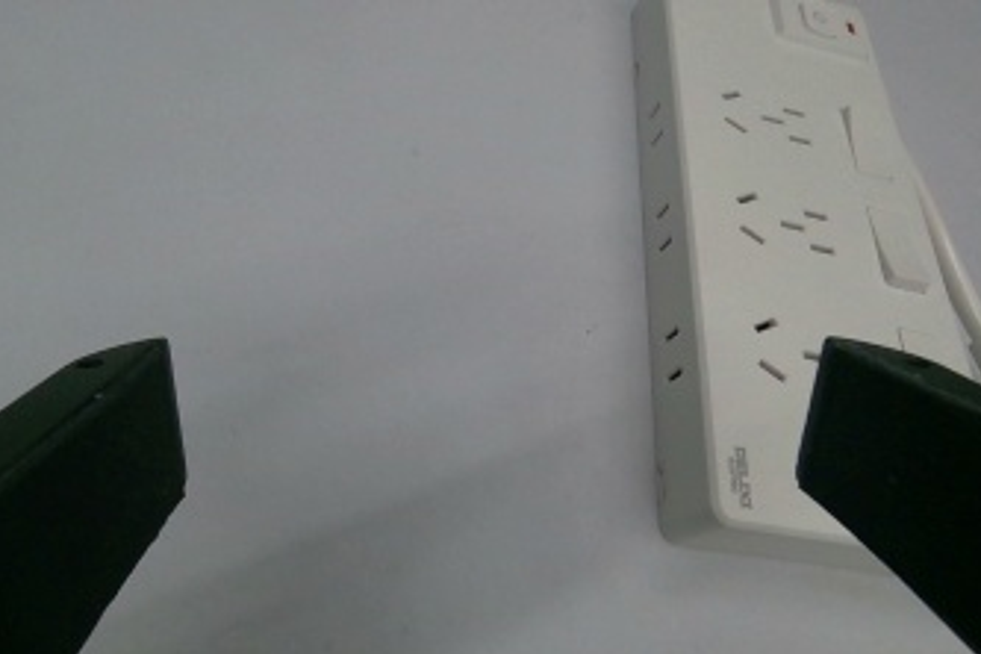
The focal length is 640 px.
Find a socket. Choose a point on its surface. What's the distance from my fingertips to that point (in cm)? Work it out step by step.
Where the fingertips would meet: pixel (502, 396), depth ≈ 11.4 cm
Socket: pixel (793, 263), depth ≈ 18.5 cm
Forward = object depth - fingertip depth = 18.5 - 11.4 = 7.1 cm
Right of the fingertips ≈ 9.1 cm
Down from the fingertips ≈ -3.4 cm
Total distance = sqrt(forward^2 + right^2 + down^2) = sqrt(7.1^2 + 9.1^2 + (-3.4)^2) = 12.0 cm
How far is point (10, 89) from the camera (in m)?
0.185
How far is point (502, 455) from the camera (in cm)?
17.0
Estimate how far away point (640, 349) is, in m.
0.193
